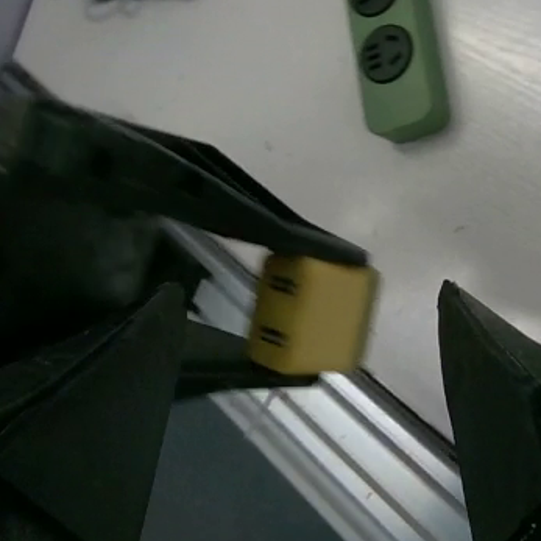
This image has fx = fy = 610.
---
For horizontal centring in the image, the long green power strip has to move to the left.
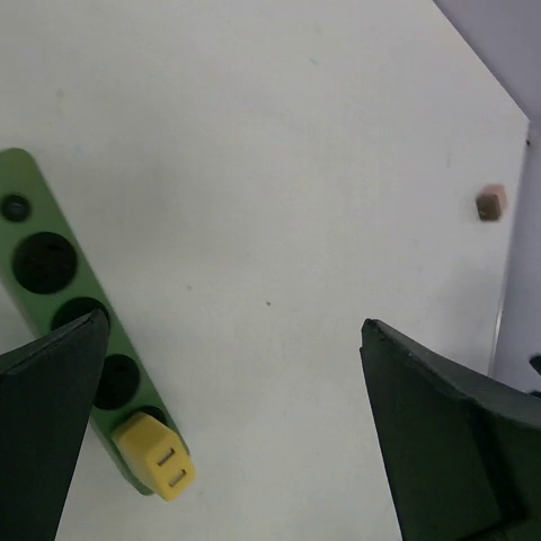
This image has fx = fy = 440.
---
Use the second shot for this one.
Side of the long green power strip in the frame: left.
